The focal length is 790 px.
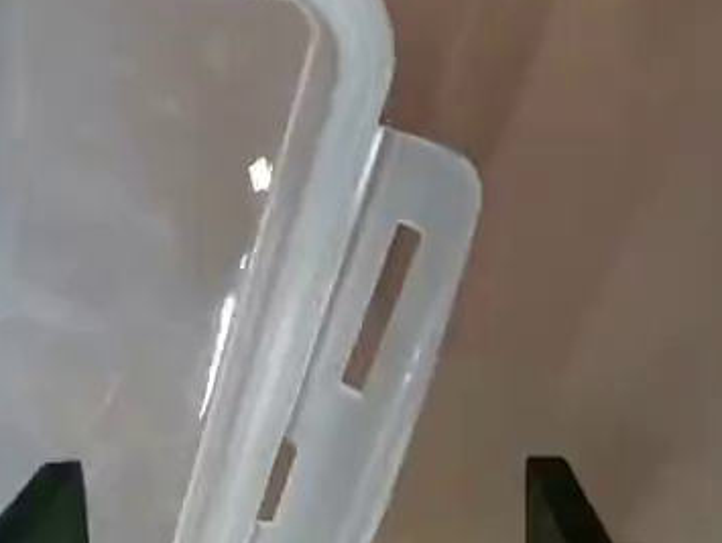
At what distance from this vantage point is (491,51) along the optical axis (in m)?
0.252

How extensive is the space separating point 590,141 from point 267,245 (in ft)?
0.393

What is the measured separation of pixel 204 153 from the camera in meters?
0.268

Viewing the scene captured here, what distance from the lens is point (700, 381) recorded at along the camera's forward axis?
324 millimetres

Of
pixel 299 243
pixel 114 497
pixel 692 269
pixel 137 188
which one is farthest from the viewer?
pixel 114 497

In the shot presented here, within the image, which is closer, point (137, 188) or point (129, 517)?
point (137, 188)

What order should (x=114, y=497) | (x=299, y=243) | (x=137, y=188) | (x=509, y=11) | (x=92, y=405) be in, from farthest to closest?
1. (x=114, y=497)
2. (x=92, y=405)
3. (x=137, y=188)
4. (x=509, y=11)
5. (x=299, y=243)

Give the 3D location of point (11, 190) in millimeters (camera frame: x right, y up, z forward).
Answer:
(-122, 28, 271)

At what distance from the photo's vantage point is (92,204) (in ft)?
0.905

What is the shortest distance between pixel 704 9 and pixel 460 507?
0.227 metres

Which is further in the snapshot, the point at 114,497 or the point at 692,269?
the point at 114,497

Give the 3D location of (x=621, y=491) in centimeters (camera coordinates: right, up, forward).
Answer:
(11.3, -9.5, 35.4)

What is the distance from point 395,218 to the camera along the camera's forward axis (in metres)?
0.244

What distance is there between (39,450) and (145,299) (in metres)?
0.085

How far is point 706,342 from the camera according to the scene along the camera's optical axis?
315mm

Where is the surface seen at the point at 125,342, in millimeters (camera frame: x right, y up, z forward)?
(-90, -27, 305)

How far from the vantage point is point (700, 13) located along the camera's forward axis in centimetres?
24.7

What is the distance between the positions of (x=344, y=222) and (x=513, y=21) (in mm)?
103

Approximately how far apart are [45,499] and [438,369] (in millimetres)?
204

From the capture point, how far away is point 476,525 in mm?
362

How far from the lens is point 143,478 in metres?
0.339

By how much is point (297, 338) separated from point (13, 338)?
0.505 feet

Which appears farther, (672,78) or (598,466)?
(598,466)
